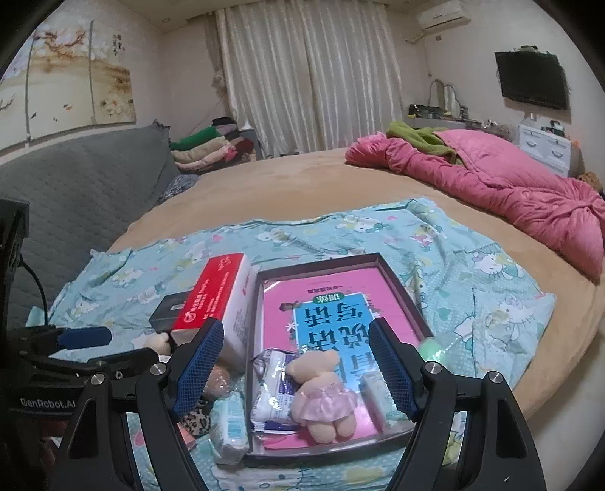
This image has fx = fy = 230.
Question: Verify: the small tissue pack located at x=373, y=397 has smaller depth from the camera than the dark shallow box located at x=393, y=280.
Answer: yes

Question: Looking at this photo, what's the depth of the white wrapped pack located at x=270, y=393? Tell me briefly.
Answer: Roughly 8.4 inches from the viewpoint.

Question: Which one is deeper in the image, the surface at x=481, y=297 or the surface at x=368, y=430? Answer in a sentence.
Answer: The more distant is the surface at x=481, y=297.

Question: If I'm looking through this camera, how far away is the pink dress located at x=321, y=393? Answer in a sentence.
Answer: It's roughly 7.8 inches from the lens.

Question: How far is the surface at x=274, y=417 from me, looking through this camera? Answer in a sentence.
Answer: It's 7.7 inches away.

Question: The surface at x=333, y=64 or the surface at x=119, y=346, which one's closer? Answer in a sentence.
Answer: That would be the surface at x=119, y=346.

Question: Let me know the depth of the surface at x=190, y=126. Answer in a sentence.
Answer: The depth is 89.8 inches.

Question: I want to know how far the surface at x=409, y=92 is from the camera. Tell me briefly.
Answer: Approximately 92.1 inches.

